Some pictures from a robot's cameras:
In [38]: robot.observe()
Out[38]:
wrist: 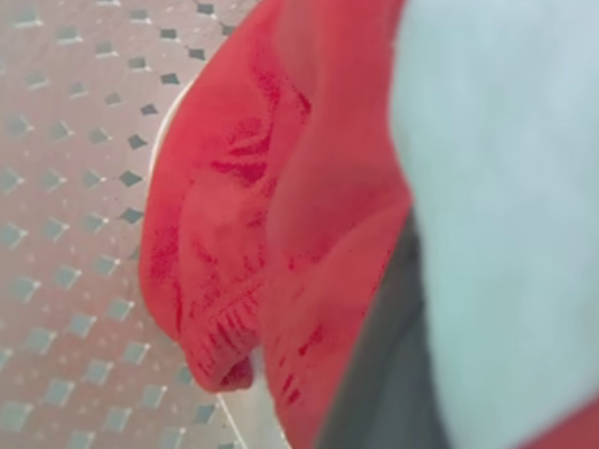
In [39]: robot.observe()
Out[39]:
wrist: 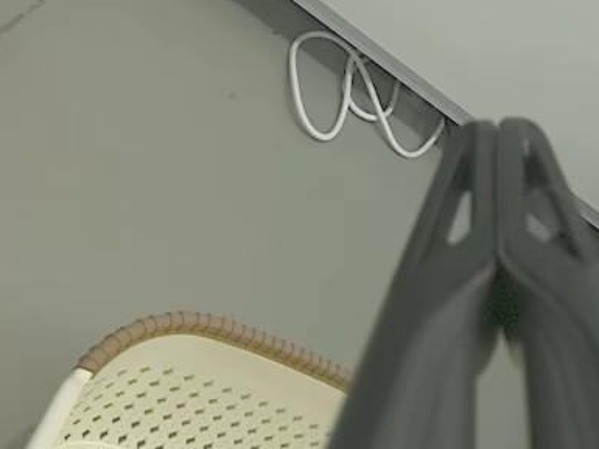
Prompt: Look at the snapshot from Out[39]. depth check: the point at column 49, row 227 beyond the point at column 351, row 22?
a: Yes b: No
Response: b

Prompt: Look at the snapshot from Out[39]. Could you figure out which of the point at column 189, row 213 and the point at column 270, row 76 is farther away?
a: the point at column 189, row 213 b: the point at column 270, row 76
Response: b

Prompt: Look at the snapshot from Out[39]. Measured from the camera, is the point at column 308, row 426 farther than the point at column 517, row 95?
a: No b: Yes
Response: a

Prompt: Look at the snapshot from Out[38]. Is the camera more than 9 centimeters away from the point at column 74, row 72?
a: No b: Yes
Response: b

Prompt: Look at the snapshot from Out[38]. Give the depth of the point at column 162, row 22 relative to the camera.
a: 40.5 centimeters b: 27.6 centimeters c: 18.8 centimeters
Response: c

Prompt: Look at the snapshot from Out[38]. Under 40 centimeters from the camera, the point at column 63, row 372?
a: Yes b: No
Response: a

